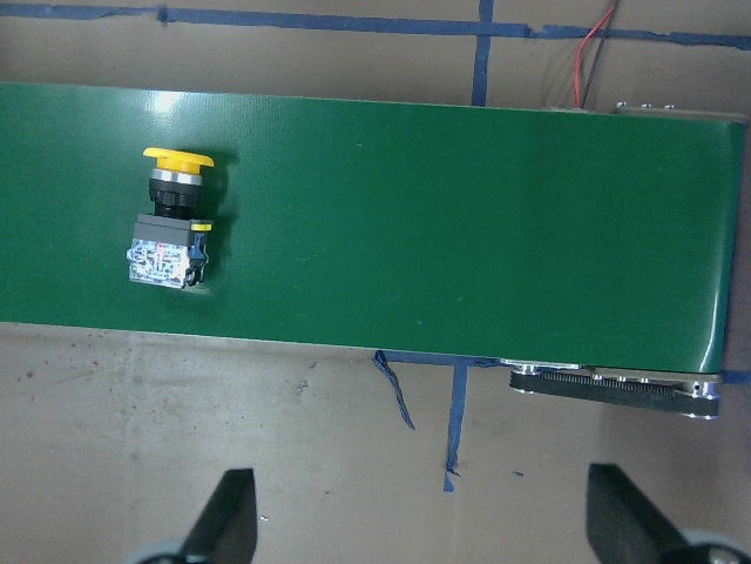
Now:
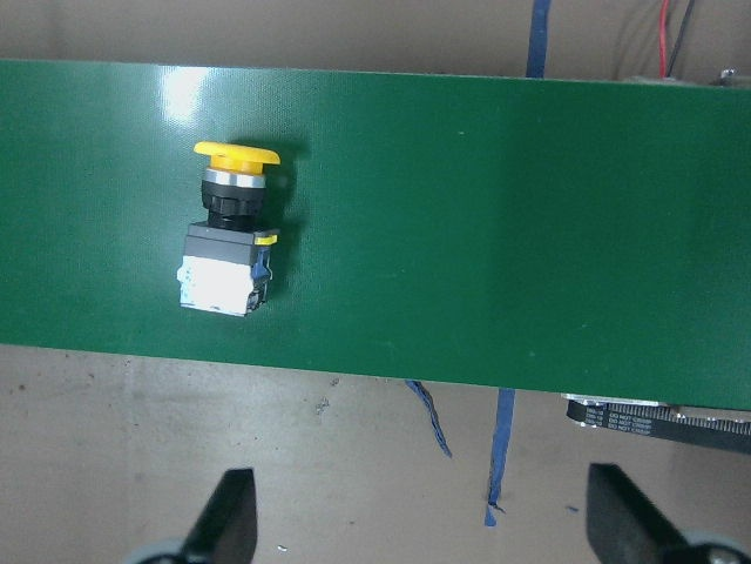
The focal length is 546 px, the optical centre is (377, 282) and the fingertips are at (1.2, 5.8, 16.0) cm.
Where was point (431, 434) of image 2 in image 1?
[396, 409]
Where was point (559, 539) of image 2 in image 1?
[508, 502]
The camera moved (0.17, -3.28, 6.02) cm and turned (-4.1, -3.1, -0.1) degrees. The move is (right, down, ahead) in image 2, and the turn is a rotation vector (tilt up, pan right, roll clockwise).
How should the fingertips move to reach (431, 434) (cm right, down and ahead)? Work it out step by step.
Same point in image 1: (396, 409)
Lens distortion: small
Corrected for the turn = (396, 409) rotated by (4.1, 3.1, 0.1) degrees = (425, 369)
Disparity in y = 369 − 434 = -65 px
Pixels from centre = 369 − 282 = 87 px
Depth = (focal length × move down − pixels from centre × move ahead) / disparity = (546 × (-3.28) − 87 × 6.02) / (-65) = (-1790.88 − 523.74) / (-65) = -2314.62 / (-65) = 35.6 cm
Right of the camera = (x − centre x) × depth / focal length = (431 − 377) × 35.6 / 546 = 3.5 cm
Down from the camera = (y − centre y) × depth / focal length = (434 − 282) × 35.6 / 546 = 9.9 cm
Offset = (right, down, depth) − fingertips = (3.5, 9.9, 35.6) − (1.2, 5.8, 16.0) = (2.3, 4.1, 19.6) cm
If I closed now, would that point be between the fingertips? no
